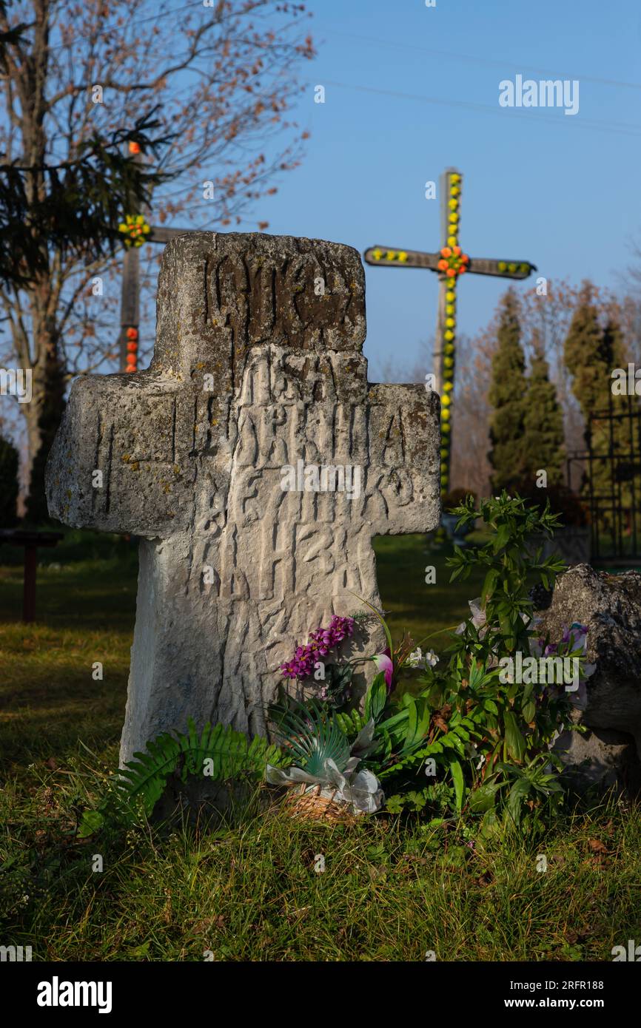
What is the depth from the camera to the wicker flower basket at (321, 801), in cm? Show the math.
Edges: (284, 801), (356, 815)
Physical span across the view: about 25.2 cm
Span in the image = sqrt((356 - 284)^2 + (815 - 801)^2) = 73 px
Focal length: about 1000 px
Distance = focal length * physical span / span in the image = 1000 * 25.2 / 73 = 345.2 cm
